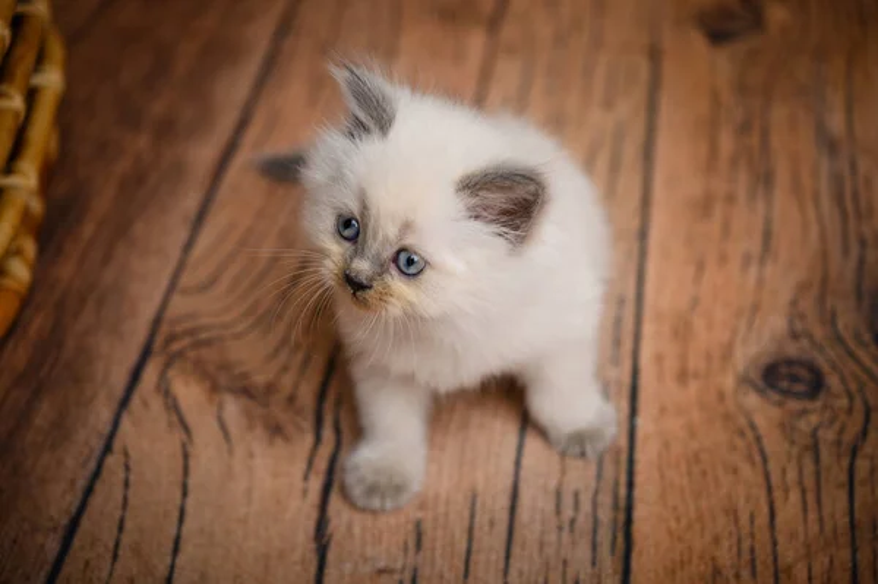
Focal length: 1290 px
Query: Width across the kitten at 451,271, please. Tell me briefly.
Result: Maybe 9.3 centimeters.
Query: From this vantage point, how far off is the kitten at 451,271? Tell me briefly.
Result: 41.2 centimeters, roughly.
